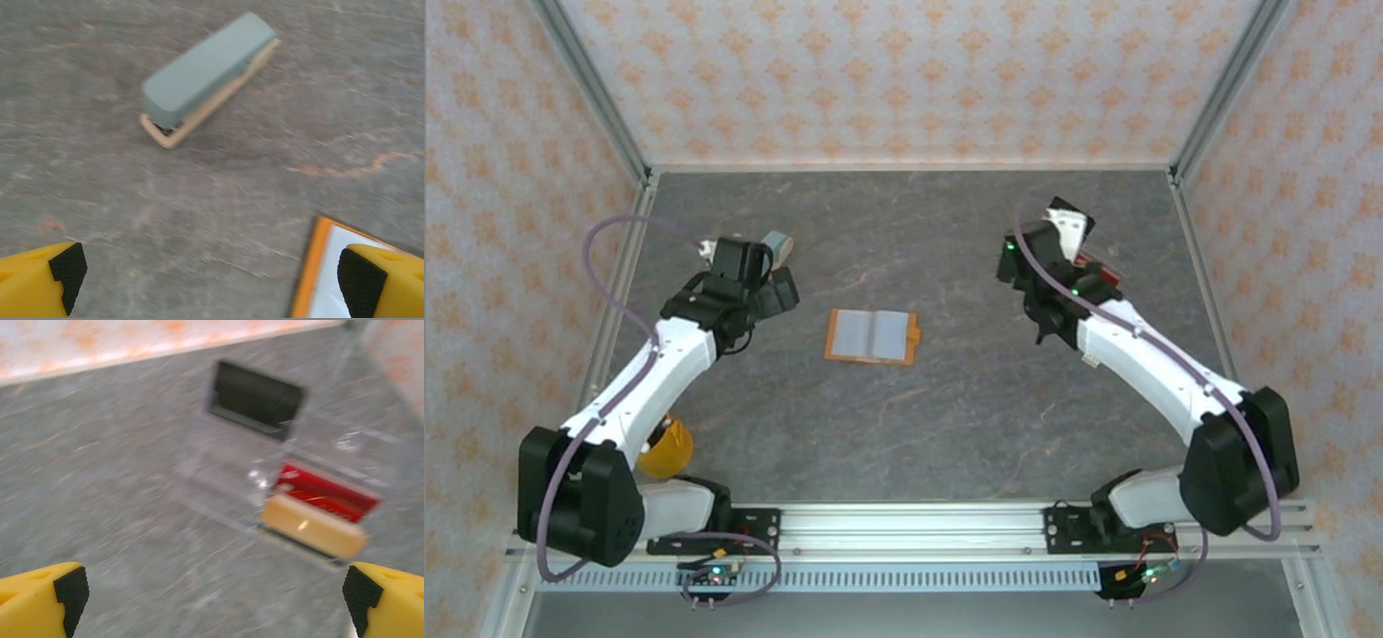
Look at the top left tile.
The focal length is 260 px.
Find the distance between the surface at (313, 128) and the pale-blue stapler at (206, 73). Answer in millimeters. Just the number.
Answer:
133
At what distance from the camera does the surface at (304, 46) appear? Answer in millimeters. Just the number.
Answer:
292
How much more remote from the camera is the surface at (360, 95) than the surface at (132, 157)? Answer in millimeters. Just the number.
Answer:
45
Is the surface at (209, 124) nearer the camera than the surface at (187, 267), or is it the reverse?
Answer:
surface at (187, 267)
